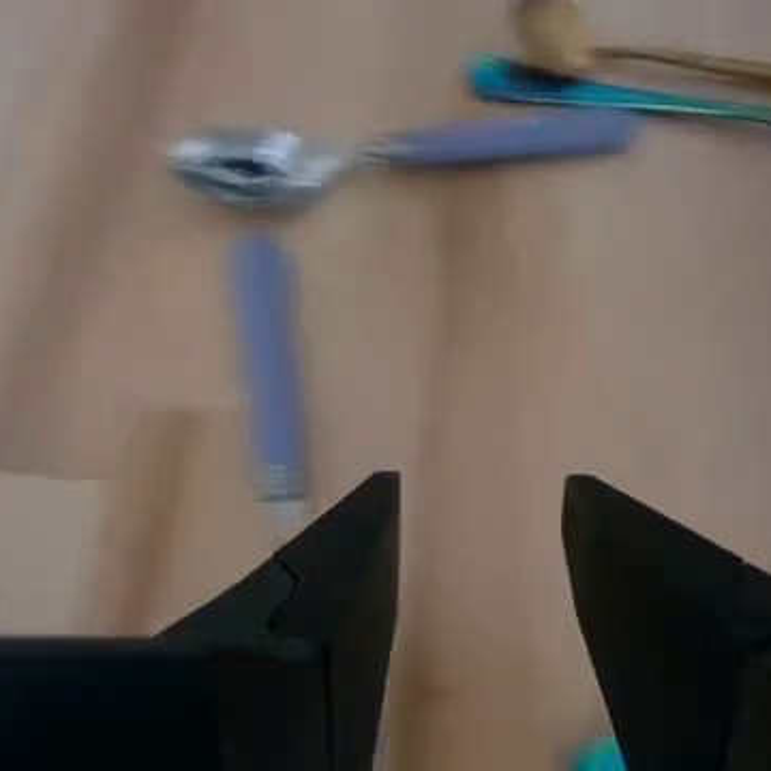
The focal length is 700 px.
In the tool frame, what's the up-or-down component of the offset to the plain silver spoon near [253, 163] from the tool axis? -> up: 48 mm
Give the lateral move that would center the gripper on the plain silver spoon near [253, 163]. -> left: 69 mm
